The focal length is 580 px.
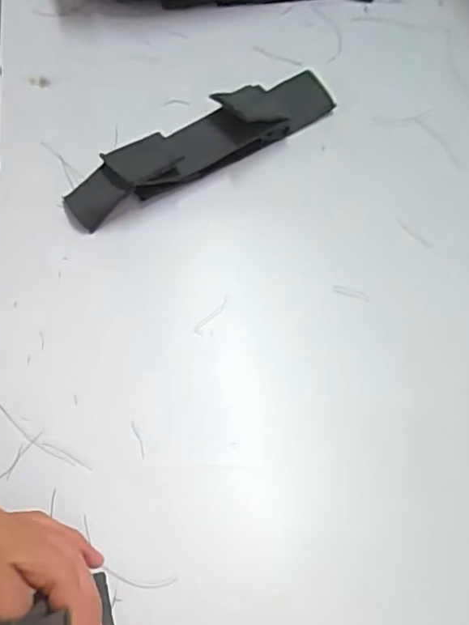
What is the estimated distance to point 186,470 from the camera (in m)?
0.345

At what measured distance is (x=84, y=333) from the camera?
386mm

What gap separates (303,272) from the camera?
429mm

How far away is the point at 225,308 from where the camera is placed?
0.406 meters

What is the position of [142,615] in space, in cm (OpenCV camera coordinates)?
(-5.0, 16.8, 29.6)

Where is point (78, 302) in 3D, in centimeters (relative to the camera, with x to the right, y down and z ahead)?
(-11.1, -0.6, 39.8)

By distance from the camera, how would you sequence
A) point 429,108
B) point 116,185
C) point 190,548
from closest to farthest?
1. point 190,548
2. point 116,185
3. point 429,108

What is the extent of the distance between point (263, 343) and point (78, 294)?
13.3cm

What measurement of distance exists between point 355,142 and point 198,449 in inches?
11.30

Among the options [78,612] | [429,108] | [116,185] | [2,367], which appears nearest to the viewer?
[78,612]

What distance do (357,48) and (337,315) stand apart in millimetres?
282

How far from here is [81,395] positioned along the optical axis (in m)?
0.360

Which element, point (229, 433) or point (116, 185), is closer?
point (229, 433)

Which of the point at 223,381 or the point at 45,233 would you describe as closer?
the point at 223,381

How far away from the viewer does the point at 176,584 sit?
0.308 m

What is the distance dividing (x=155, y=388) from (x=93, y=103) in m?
0.285

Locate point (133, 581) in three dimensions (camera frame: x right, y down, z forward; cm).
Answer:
(-5.7, 15.2, 30.4)

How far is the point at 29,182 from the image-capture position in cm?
45.3

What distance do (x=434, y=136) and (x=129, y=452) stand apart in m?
0.362

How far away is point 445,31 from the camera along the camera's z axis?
598 millimetres

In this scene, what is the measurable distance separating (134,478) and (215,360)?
96 mm

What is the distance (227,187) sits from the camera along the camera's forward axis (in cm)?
46.1

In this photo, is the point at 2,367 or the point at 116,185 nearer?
the point at 2,367
